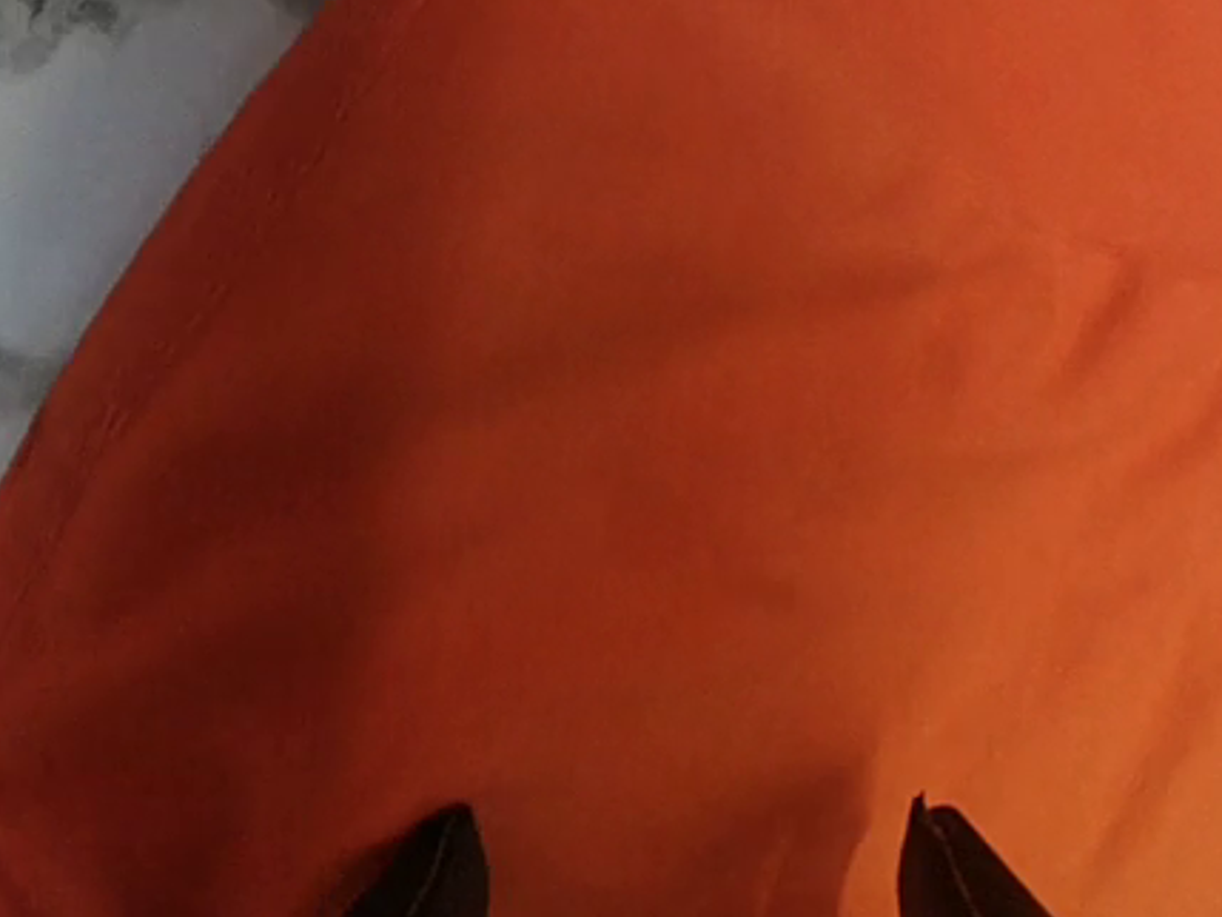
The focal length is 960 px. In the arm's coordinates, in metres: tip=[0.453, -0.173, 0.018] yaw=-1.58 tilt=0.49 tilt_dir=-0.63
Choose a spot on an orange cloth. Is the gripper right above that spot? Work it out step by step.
Orange cloth: at (858, 300)
Spot straight below the gripper: (680, 839)
Offset right in the image ≈ 0.021 m
Offset up in the image ≈ 0.059 m
Image right, in the arm's axes = (cos(yaw), sin(yaw)) = (cos(-1.58), sin(-1.58)) = (-0.009, -1.000)
Image up, in the arm's axes = (-sin(yaw), cos(yaw)) = (1.000, -0.009)
Move = offset right · image right + offset up · image up = 0.021 · (-0.009, -1.000) + 0.059 · (1.000, -0.009) = (0.059, -0.022) m
Goal = tip + move = (0.453, -0.173) + (0.059, -0.022) = (0.512, -0.195) m
Distance to move = √(0.059² + (-0.022)²) = 0.063 m
Lined up (within 0.02 m)? 0.063 ≥ 0.02, so no
